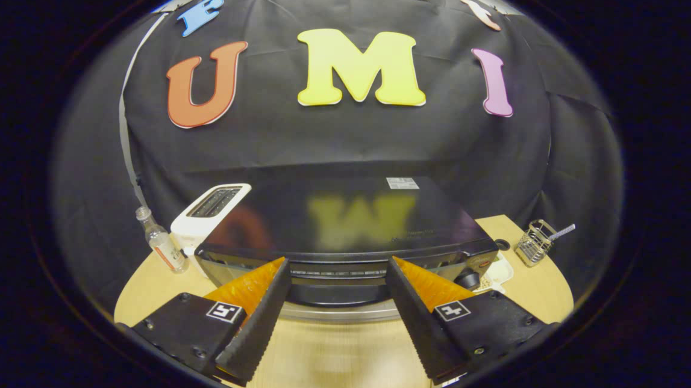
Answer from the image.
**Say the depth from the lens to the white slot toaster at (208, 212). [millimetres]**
285 millimetres

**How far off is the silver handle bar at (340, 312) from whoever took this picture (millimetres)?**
227 millimetres

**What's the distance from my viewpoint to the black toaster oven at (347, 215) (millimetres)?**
226 millimetres

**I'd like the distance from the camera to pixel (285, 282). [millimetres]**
123 millimetres

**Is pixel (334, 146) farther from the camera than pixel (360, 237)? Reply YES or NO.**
YES

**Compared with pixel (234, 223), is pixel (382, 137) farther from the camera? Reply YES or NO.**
YES

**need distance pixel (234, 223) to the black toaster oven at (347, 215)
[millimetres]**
138 millimetres

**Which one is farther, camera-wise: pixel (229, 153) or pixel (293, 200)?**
pixel (229, 153)

